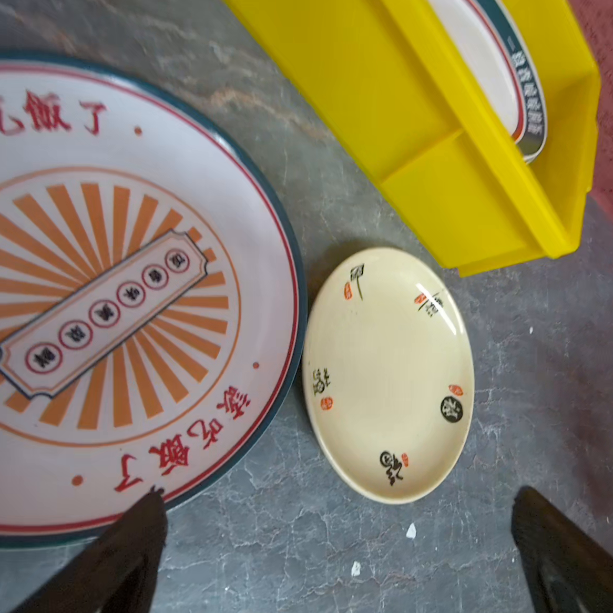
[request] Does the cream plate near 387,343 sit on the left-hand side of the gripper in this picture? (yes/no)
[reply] No.
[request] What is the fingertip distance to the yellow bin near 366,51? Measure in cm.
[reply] 21.3cm.
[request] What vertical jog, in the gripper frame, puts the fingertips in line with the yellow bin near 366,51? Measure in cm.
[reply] Up by 11.8cm.
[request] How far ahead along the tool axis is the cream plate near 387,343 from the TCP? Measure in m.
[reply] 0.151m.
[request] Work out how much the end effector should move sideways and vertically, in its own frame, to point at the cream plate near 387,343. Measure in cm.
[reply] Right by 3.6cm, down by 4.6cm.
